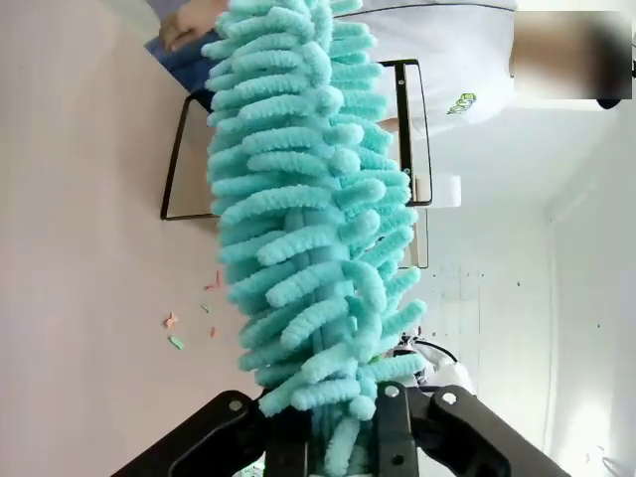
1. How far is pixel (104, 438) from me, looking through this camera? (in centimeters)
33.7cm
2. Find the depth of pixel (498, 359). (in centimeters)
337.0cm
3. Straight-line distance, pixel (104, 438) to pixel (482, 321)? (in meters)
3.830m
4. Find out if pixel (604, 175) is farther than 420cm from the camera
Nope
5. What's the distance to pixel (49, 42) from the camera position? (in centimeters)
26.4cm
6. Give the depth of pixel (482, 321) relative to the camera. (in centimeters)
353.3cm
